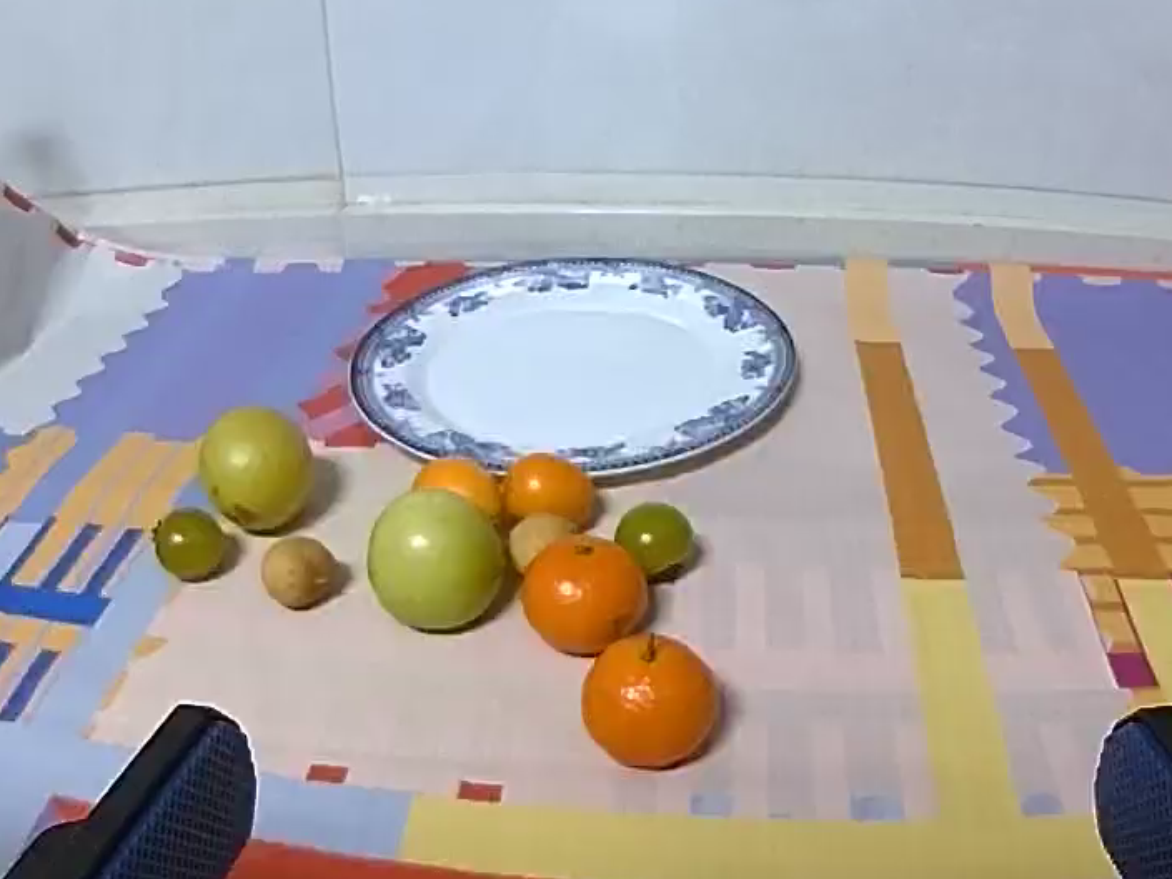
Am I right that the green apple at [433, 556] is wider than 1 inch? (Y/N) Y
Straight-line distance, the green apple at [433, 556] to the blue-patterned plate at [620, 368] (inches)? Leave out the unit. 8
